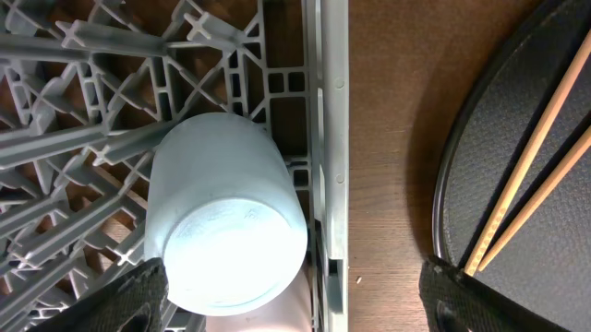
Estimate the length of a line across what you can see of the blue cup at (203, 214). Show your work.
Actual span ≈ 6.5 cm
Opposite edges: (147, 214), (303, 214)
Apparent span = 303 - 147 = 156 px
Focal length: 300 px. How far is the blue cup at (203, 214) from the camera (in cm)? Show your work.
Distance = focal length · actual span / apparent span = 300 · 6.5 / 156 = 12.5 cm
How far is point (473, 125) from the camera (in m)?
0.217
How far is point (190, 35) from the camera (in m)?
0.119
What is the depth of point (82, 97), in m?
0.212
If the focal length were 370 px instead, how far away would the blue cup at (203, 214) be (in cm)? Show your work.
Distance = focal length · actual span / apparent span = 370 · 6.5 / 156 = 15.4 cm
